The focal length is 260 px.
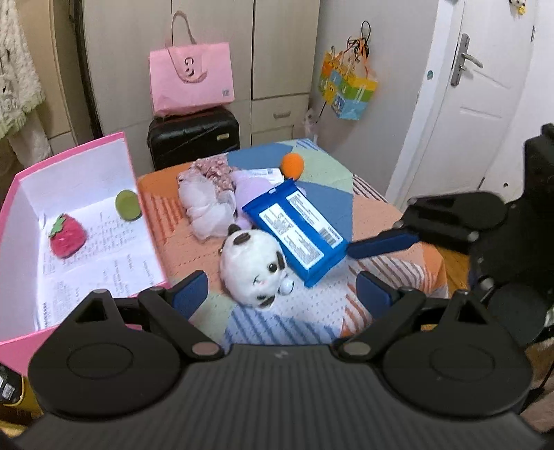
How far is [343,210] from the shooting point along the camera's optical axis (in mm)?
390

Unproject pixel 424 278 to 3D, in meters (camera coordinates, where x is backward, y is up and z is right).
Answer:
(-0.310, -0.090, 0.201)

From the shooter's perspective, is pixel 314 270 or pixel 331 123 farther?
pixel 331 123

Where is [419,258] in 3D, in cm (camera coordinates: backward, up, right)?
(-33.0, -6.5, 20.2)

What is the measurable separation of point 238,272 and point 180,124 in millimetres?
807

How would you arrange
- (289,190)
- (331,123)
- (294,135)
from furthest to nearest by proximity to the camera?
(294,135) > (331,123) > (289,190)

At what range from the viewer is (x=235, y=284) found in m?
0.238

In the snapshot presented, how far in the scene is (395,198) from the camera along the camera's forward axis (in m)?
1.054

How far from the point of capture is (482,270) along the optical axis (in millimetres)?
115

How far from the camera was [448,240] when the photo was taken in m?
0.149

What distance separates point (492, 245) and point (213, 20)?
1.110 m

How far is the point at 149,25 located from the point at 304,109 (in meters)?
0.909

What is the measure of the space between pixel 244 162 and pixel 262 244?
0.264 metres

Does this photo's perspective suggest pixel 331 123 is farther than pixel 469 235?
Yes

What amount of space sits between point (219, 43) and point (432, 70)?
0.782 m

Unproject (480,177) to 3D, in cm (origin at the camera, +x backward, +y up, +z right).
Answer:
(-124.4, 22.5, 125.6)

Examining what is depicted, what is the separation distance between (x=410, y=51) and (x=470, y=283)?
0.866 meters

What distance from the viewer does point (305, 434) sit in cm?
3.2

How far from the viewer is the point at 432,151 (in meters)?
0.923

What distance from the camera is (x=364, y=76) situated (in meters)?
0.848

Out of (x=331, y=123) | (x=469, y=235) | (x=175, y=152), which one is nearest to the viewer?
(x=469, y=235)

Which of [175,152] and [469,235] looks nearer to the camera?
[469,235]

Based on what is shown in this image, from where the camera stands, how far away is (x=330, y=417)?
3.5 cm
